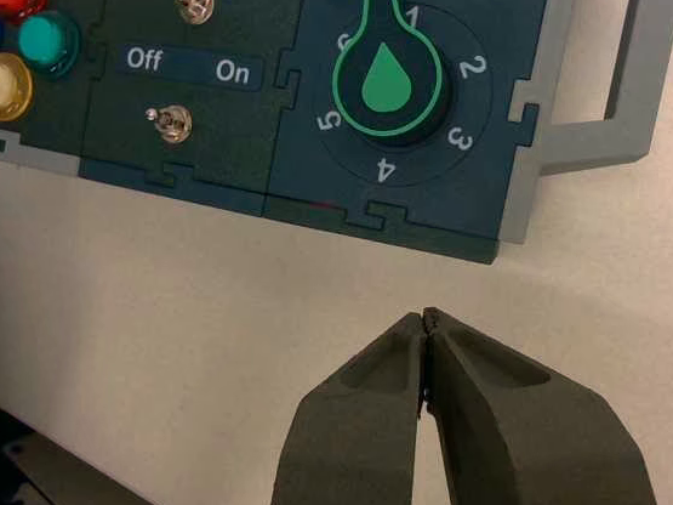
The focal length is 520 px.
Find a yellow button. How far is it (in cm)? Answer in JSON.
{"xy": [0, 85], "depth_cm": 24.2}
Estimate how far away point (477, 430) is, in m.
0.088
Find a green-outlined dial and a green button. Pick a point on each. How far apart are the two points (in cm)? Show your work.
Green-outlined dial: at (388, 80), depth ≈ 18.7 cm
Green button: at (49, 41), depth ≈ 23.4 cm
Difference across the image ≈ 15.9 cm
Depth difference = 23.4 − 18.7 = 4.7 cm
Straight-line distance = √(difference across the image² + depth difference²) = √(15.9² + 4.7²) = 16.6 cm
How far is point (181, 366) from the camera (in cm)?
32.8
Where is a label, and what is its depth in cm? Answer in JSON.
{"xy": [189, 67], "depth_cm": 22.8}
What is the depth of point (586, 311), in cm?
27.3
